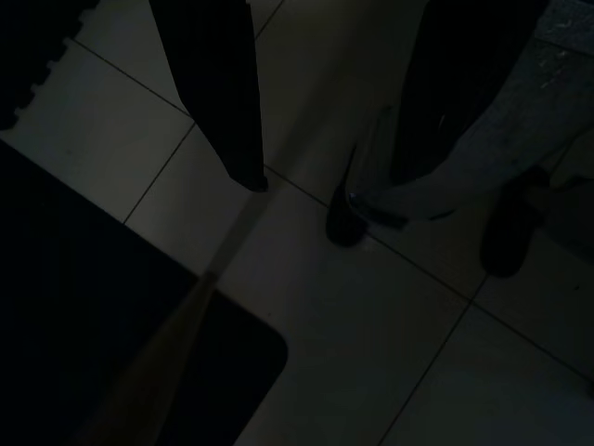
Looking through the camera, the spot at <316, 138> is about 66 centimeters away.
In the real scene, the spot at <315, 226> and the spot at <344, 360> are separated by 23 centimeters, point to point.
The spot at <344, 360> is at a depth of 62 centimeters.
